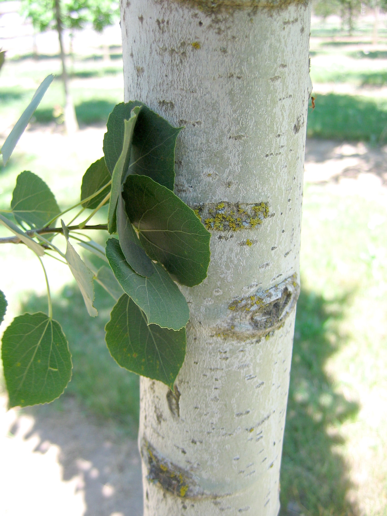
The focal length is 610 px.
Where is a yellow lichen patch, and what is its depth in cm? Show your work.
Location: (232, 215)
Edges: (197, 214), (269, 214)
Span in the image = 269 - 197 = 72 px
True span: about 4.7 cm
Distance from the camera = focal length * true span / span in the image = 610 * 4.7 / 72 = 39.8 cm
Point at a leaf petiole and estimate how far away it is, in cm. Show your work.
Location: (78, 204)
Edges: (44, 226), (111, 183)
Span in the image = sqrt((111 - 44)^2 + (226 - 183)^2) = 80 px
True span: about 5.9 cm
Distance from the camera = focal length * true span / span in the image = 610 * 5.9 / 80 = 45.0 cm
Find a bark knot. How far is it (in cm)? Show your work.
Location: (260, 311)
Edges: (219, 336), (298, 288)
Span in the image = sqrt((298 - 219)^2 + (336 - 288)^2) = 92 px
True span: about 6.5 cm
Distance from the camera = focal length * true span / span in the image = 610 * 6.5 / 92 = 43.1 cm
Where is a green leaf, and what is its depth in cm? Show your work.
Location: (120, 169)
Edges: (109, 232), (134, 107)
Span in the image = sqrt((134 - 109)^2 + (232 - 107)^2) = 127 px
True span: about 7.6 cm
Distance from the camera = focal length * true span / span in the image = 610 * 7.6 / 127 = 36.5 cm
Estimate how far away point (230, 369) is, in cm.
43.8
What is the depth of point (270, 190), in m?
0.40
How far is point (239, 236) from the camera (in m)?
0.41
